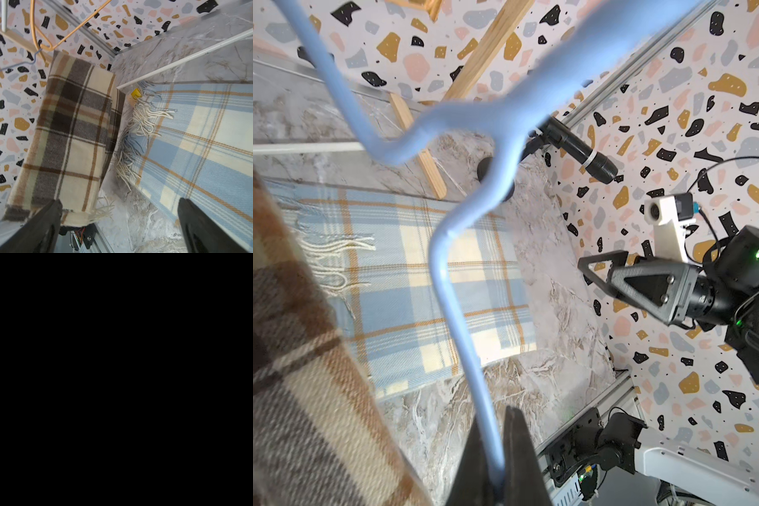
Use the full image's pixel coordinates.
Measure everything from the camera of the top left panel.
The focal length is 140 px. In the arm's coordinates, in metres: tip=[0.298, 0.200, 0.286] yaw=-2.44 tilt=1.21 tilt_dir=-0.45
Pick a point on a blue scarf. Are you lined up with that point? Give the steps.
Blue scarf: at (228, 153)
Where the gripper would land, going straight down: (231, 216)
Gap right in the image ≈ 0.029 m (as if seen from straight overhead; perspective puts the point's pixel left of the landing spot)
Gap up in the image ≈ 0.097 m
Image right, in the arm's axes = (cos(yaw), sin(yaw)) = (cos(-2.44), sin(-2.44)) = (-0.764, -0.645)
Image up, in the arm's axes = (-sin(yaw), cos(yaw)) = (0.645, -0.764)
Move = gap right · image right + gap up · image up = 0.029 · (-0.764, -0.645) + 0.097 · (0.645, -0.764) = (0.040, -0.093) m
New position = tip + move = (0.298, 0.200) + (0.040, -0.093) = (0.338, 0.107) m
Length of the move = √(0.040² + (-0.093)²) = 0.101 m
Lined up (within 0.02 m)? 0.101 ≥ 0.02, so no
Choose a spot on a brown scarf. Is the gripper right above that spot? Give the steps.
Brown scarf: at (72, 136)
Where the gripper would land, going straight down: (231, 216)
Gap right in the image ≈ -0.220 m
Gap up in the image ≈ 0.152 m
Image right, in the arm's axes = (cos(yaw), sin(yaw)) = (cos(-2.44), sin(-2.44)) = (-0.764, -0.645)
Image up, in the arm's axes = (-sin(yaw), cos(yaw)) = (0.645, -0.764)
Move = gap right · image right + gap up · image up = -0.220 · (-0.764, -0.645) + 0.152 · (0.645, -0.764) = (0.266, 0.026) m
New position = tip + move = (0.298, 0.200) + (0.266, 0.026) = (0.564, 0.226) m
Length of the move = √(0.266² + 0.026²) = 0.267 m
Lined up (within 0.02 m)? 0.267 ≥ 0.02, so no
